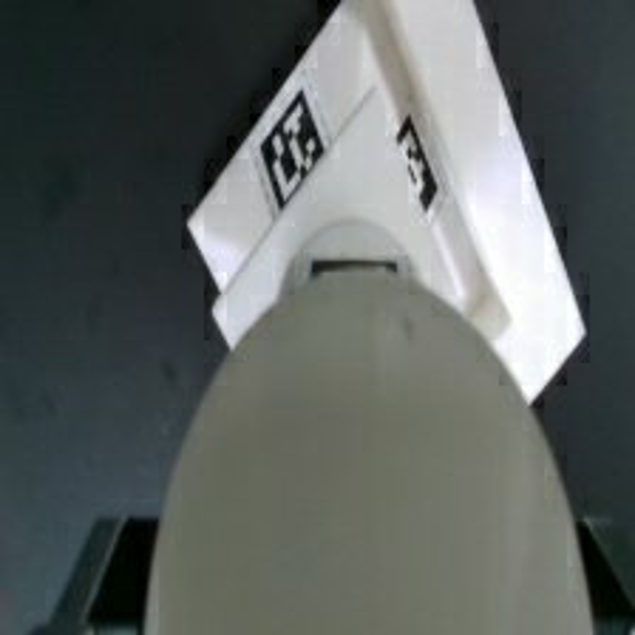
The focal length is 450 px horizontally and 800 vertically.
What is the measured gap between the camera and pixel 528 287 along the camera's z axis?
0.531 ft

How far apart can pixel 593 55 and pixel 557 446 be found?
3.71 inches

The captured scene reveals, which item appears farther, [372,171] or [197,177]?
[197,177]

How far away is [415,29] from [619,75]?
0.301 ft

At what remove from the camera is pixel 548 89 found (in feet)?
0.577

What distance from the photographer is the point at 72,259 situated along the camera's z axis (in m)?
0.186

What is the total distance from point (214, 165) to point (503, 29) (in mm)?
116

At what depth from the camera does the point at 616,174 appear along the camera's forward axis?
7.16 inches

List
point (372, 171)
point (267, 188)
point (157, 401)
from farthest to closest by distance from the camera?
point (157, 401)
point (267, 188)
point (372, 171)

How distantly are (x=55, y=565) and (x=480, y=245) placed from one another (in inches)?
8.06

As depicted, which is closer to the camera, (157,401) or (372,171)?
(372,171)

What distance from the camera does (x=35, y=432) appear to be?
0.652 ft

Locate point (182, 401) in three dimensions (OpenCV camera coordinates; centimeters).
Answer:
(-6.1, 2.2, 19.7)

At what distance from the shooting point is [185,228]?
0.184m

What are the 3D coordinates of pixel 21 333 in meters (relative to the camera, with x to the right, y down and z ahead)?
(-0.128, 0.005, 0.191)

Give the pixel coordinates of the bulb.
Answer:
(355,454)

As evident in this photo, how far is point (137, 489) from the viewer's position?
0.204 meters

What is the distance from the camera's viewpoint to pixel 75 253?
0.608 ft
